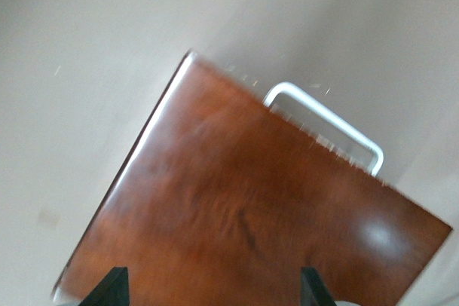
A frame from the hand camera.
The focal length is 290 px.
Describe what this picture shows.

A shiny reddish-brown rectangular panel with a silver metal handle along one edge lies on a pale surface, with two dark gripper tips at the bottom of the view.

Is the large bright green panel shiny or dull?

Shiny, but it's reddish-brown, not green.

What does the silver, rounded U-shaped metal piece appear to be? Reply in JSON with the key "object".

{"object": "handle"}

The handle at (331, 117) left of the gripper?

Nope.

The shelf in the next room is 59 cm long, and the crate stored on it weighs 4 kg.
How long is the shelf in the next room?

59 cm

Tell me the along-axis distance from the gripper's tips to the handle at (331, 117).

33.7 cm.

